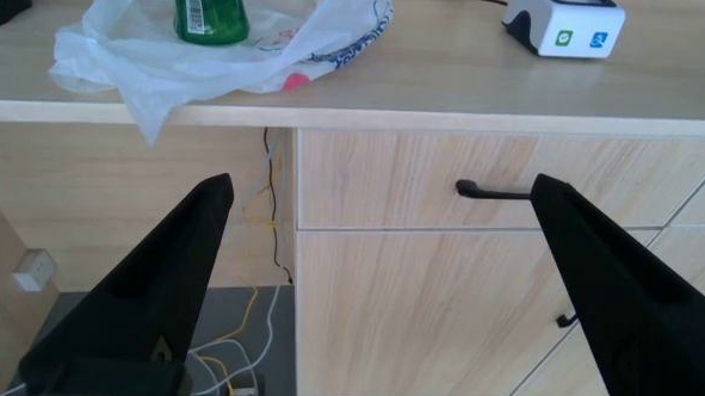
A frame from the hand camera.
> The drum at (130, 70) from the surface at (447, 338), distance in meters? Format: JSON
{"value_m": null}
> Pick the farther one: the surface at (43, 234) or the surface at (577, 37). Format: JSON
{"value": "surface at (43, 234)"}
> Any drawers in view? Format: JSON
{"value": true}
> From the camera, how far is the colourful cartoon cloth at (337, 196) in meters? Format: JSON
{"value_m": null}
